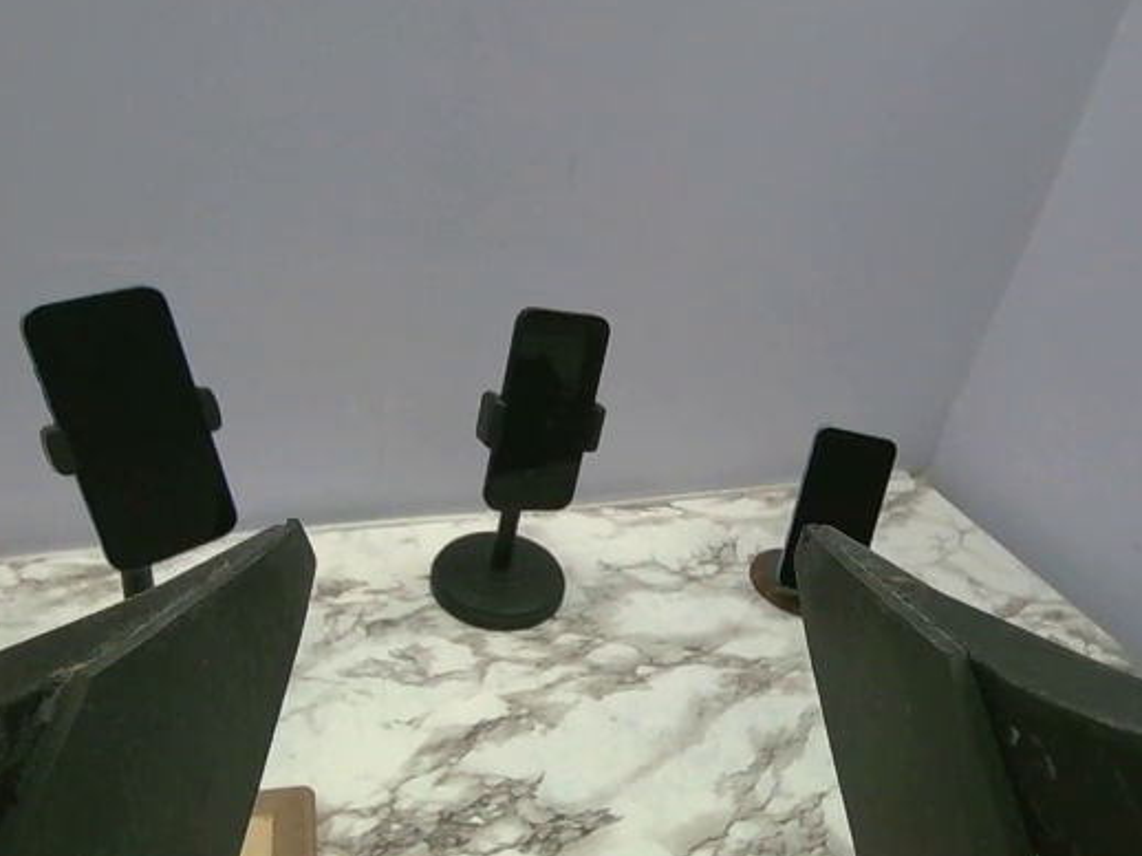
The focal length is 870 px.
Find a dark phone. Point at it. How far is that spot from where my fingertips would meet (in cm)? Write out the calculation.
Where the fingertips would meet: at (550, 549), depth ≈ 14.9 cm
Dark phone: at (849, 464), depth ≈ 72.3 cm
Forward = object depth - fingertip depth = 72.3 - 14.9 = 57.4 cm
Right of the fingertips ≈ 22.6 cm
Down from the fingertips ≈ 0.1 cm
Straight-line distance = sqrt(forward^2 + right^2 + down^2) = sqrt(57.4^2 + 22.6^2 + 0.1^2) = 61.7 cm
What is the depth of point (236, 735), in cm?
11.9
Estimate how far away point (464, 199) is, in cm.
66.2
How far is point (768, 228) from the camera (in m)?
0.786
